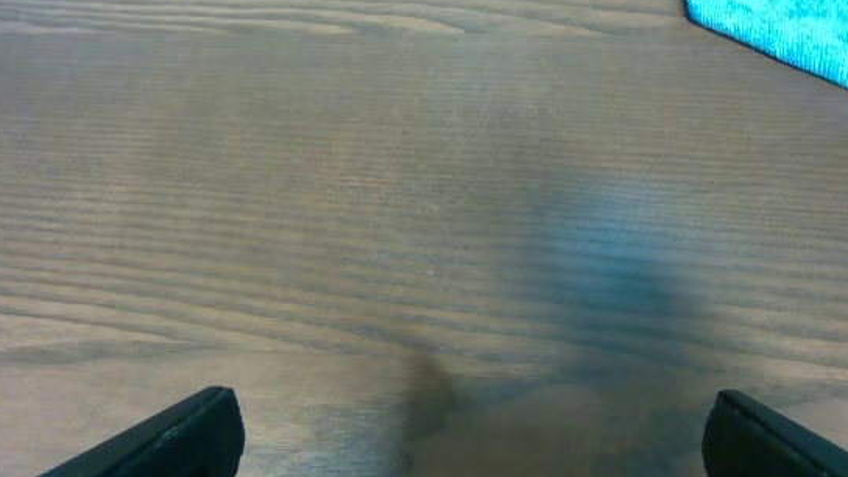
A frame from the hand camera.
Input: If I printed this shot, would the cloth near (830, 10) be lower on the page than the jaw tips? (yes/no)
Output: no
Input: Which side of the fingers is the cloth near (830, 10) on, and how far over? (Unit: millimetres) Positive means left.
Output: -191
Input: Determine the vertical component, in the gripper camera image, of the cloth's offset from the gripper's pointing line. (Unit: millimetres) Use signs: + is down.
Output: -63
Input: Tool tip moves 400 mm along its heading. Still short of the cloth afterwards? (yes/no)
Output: no
